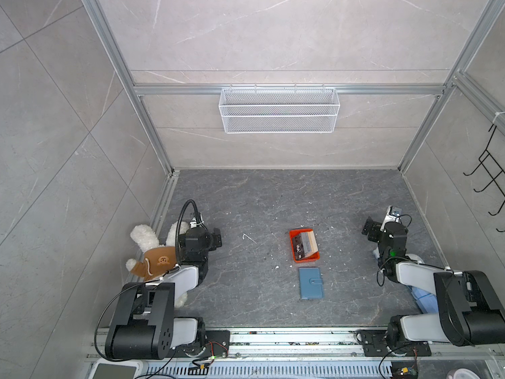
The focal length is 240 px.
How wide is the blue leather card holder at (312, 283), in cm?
8.7
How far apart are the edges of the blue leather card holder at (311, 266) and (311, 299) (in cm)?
11.4
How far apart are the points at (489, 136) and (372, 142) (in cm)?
45.1
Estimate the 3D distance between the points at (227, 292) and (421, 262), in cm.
71.0
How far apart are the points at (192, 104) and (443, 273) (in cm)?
99.3
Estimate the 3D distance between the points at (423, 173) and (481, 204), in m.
0.35
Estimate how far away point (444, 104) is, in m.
0.98
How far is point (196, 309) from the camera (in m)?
0.82
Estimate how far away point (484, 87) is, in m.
0.80
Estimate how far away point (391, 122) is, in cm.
107.4
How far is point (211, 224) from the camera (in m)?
1.02
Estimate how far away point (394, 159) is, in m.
1.24
